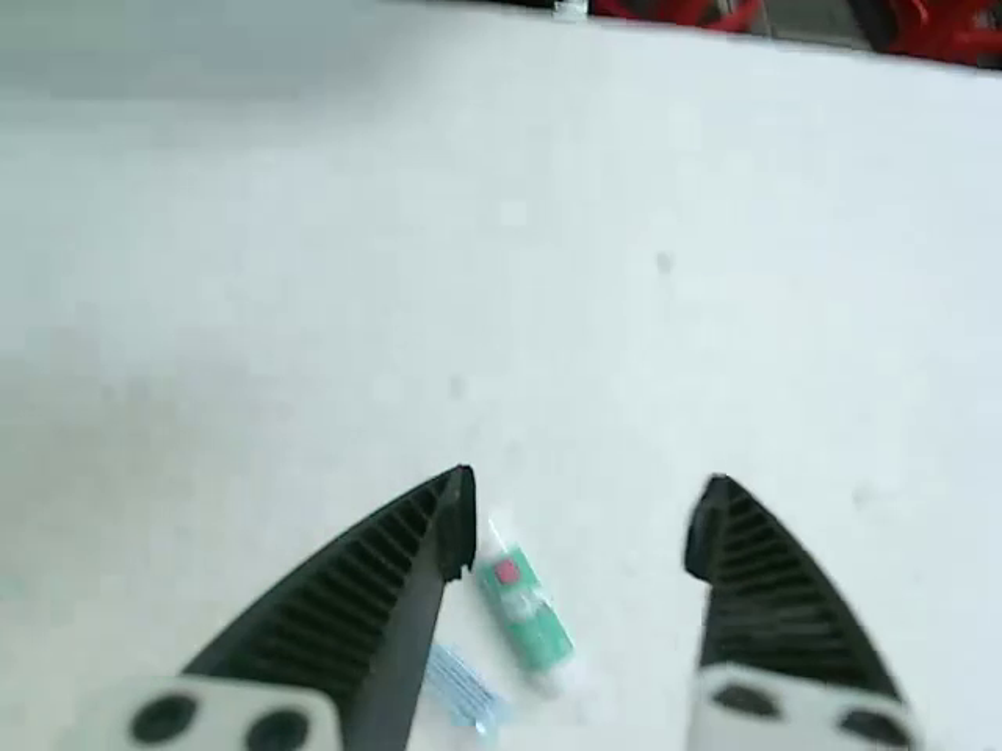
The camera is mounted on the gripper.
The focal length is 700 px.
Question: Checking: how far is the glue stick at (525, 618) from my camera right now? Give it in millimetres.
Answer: 281 mm

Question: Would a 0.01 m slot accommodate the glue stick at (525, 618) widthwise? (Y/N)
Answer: N

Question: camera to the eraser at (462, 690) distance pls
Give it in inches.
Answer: 10.7 in

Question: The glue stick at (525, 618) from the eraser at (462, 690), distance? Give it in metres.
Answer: 0.035 m

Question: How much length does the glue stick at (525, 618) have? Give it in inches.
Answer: 2.8 in

